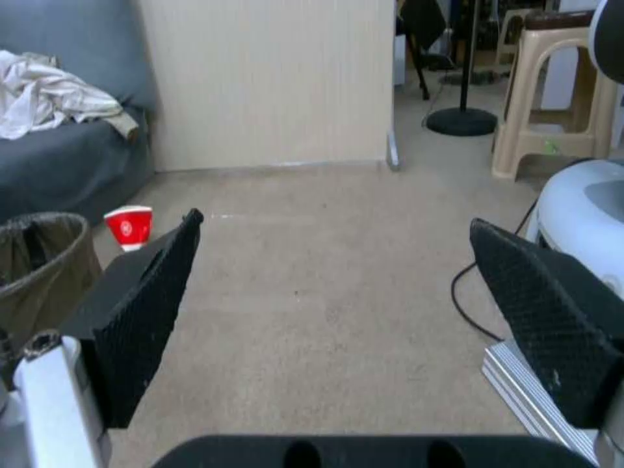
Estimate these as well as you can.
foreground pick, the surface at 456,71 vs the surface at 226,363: surface at 226,363
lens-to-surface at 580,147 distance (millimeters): 1107
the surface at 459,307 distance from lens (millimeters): 742
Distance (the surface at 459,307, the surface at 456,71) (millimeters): 2930
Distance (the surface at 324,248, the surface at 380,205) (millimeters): 299
